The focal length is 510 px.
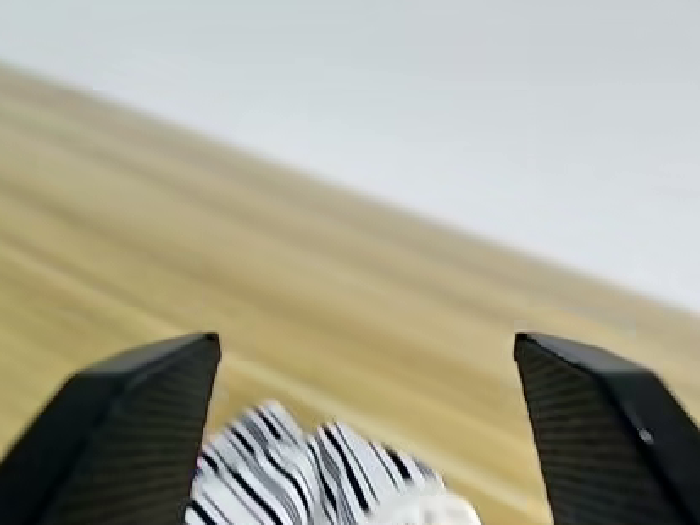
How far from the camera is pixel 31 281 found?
1.112 ft

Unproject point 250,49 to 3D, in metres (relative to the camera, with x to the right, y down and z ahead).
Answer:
(-0.101, -0.211, 0.530)

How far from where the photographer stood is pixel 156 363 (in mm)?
74

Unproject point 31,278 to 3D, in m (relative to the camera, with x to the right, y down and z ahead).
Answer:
(-0.219, 0.011, 0.341)

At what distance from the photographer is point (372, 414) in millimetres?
310

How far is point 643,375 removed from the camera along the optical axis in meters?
0.07

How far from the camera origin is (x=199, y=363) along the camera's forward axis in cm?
8.9

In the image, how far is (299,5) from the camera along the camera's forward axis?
506 mm

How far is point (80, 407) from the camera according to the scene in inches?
2.46

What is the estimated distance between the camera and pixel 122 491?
0.06m

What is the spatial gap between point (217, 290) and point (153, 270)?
0.170 ft

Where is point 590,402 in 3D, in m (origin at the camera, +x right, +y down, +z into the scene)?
(0.032, 0.019, 0.070)

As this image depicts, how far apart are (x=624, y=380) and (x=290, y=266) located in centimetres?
37.3

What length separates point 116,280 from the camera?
359 millimetres
